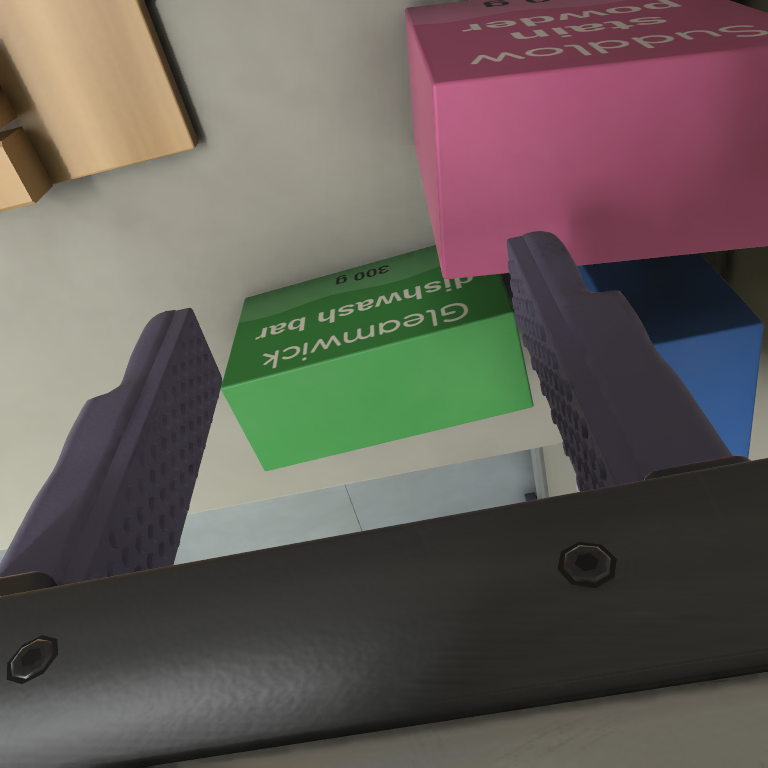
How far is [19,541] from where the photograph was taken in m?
0.097

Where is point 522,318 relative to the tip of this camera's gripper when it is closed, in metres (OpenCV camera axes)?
(0.034, 0.003, -0.013)

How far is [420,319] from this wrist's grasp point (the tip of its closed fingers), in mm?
109

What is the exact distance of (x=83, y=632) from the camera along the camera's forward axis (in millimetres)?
65

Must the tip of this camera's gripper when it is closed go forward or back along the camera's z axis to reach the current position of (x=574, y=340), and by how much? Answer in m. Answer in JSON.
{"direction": "back", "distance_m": 0.043}

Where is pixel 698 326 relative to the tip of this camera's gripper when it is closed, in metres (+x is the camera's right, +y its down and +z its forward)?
(0.103, -0.002, 0.064)

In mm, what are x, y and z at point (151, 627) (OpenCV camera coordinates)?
(-21, 22, 64)

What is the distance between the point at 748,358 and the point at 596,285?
5.5 centimetres

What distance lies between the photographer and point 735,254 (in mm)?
310

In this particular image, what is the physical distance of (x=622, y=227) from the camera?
0.179m

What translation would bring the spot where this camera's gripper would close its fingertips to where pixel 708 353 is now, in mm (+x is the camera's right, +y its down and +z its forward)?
(106, 6, 64)

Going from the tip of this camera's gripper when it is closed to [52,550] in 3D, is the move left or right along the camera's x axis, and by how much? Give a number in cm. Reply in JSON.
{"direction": "left", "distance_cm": 3.9}

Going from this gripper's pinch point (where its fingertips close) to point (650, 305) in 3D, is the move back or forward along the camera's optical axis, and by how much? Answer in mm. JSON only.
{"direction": "forward", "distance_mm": 78}

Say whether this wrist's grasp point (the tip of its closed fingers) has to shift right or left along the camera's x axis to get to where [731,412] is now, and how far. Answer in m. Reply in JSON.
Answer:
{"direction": "right", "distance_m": 0.121}

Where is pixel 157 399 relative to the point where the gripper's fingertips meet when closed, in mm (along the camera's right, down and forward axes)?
(-34, 18, -29)

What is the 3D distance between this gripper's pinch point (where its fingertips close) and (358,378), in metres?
0.109

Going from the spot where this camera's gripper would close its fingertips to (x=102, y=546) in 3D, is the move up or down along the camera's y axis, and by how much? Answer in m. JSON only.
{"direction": "down", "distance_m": 0.038}

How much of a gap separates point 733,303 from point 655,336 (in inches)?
1.14

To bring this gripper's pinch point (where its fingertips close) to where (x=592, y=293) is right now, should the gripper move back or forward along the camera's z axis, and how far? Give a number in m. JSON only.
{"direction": "back", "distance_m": 0.035}
